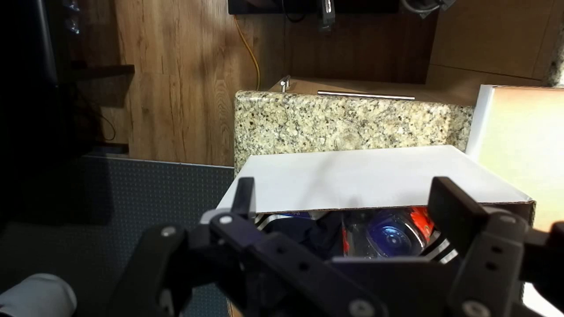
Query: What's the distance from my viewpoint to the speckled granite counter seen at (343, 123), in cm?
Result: 62.3
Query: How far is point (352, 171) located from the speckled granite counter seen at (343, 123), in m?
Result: 0.139
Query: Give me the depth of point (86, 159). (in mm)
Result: 1632
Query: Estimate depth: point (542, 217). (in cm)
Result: 60.8
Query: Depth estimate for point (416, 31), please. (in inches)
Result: 52.3
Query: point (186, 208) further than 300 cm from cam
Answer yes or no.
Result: no
